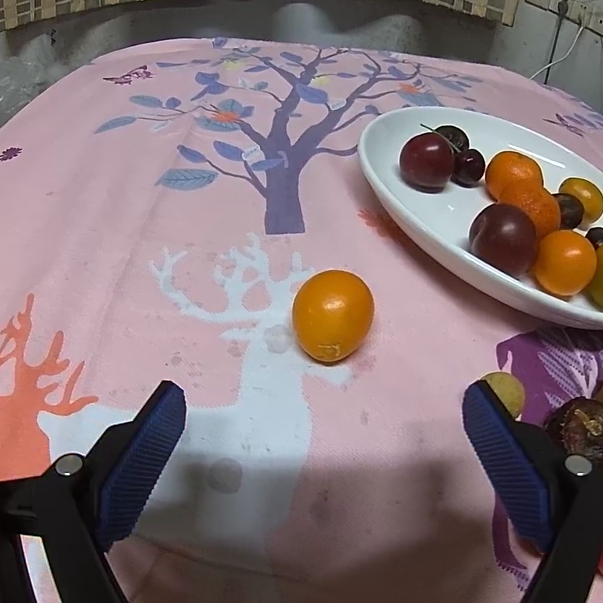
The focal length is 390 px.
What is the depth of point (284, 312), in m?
0.183
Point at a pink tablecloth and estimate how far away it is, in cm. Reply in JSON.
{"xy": [79, 223], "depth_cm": 20.6}
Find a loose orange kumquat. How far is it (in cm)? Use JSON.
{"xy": [332, 315], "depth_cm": 15.4}
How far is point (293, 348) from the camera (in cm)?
16.9
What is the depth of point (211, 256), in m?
0.204
